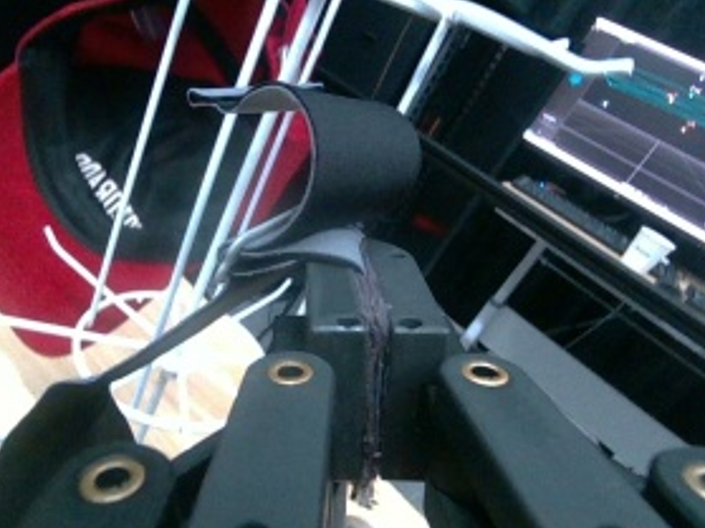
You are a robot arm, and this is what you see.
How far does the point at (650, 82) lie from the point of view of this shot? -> 1.42 m.
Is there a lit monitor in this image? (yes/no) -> Yes.
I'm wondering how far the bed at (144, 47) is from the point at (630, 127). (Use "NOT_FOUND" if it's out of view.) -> NOT_FOUND
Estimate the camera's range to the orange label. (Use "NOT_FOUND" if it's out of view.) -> NOT_FOUND
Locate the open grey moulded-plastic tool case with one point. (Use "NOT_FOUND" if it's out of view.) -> NOT_FOUND
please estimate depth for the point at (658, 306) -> 1.01 m.
